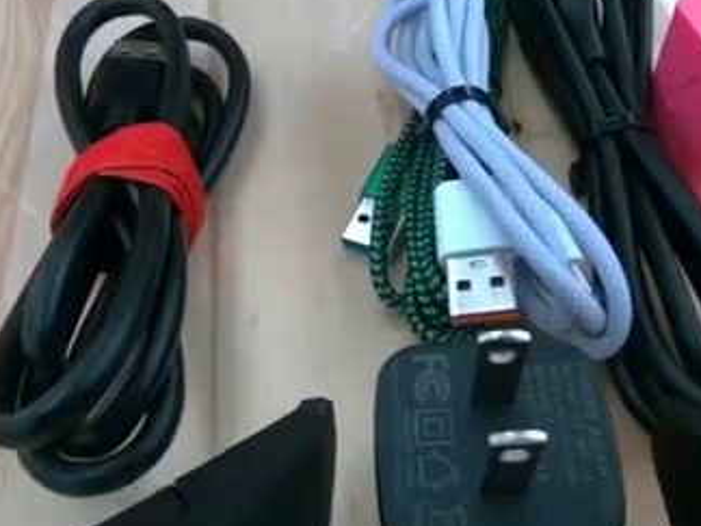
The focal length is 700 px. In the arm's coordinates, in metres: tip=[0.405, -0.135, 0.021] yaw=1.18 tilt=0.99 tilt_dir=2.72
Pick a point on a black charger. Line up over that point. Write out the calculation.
Black charger: pixel (496, 464)
Spot straight below the gripper: (503, 435)
Error right in the picture: about -0.004 m
Error up in the picture: about -0.016 m
Picture right, in the arm's axes = (cos(yaw), sin(yaw)) = (cos(1.18), sin(1.18)) = (0.381, 0.925)
Picture up, in the arm's axes = (-sin(yaw), cos(yaw)) = (-0.925, 0.381)
Move = error right * picture right + error up * picture up = -0.004 * (0.381, 0.925) + (-0.016) * (-0.925, 0.381) = (0.013, -0.010) m
New position = tip + move = (0.405, -0.135) + (0.013, -0.010) = (0.418, -0.145) m
Distance to move = sqrt(0.013^2 + (-0.010)^2) = 0.016 m
Lined up to begin with (within 0.02 m)? 0.016 < 0.02, so yes
